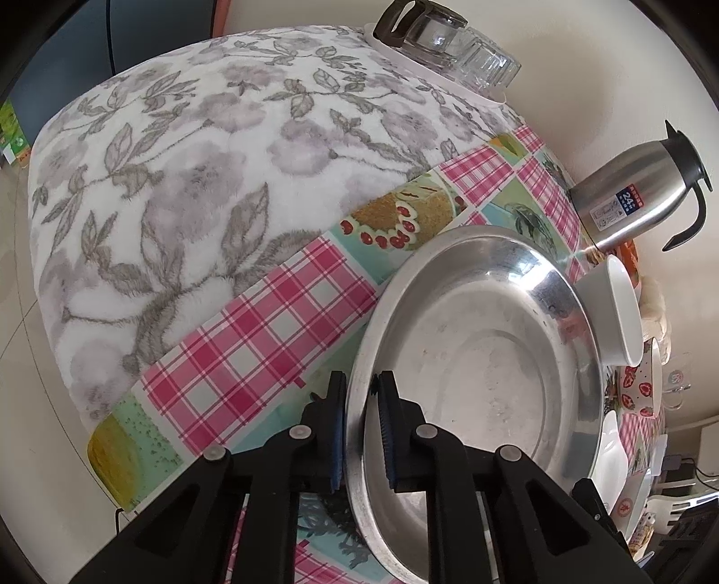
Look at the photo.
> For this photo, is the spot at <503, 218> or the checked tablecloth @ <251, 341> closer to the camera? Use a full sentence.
Between the spot at <503, 218> and the checked tablecloth @ <251, 341>, the one more in the foreground is the checked tablecloth @ <251, 341>.
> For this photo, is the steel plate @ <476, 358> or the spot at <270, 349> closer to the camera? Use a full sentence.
Between the steel plate @ <476, 358> and the spot at <270, 349>, the one more in the foreground is the spot at <270, 349>.
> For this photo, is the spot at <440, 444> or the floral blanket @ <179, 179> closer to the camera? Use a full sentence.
Between the spot at <440, 444> and the floral blanket @ <179, 179>, the one more in the foreground is the spot at <440, 444>.
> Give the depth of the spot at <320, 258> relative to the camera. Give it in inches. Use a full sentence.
Seen from the camera, the spot at <320, 258> lies at a depth of 5.7 in.
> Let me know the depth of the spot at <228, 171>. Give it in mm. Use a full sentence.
The range from the camera to the spot at <228, 171> is 142 mm.
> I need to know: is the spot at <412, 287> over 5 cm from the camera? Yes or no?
yes
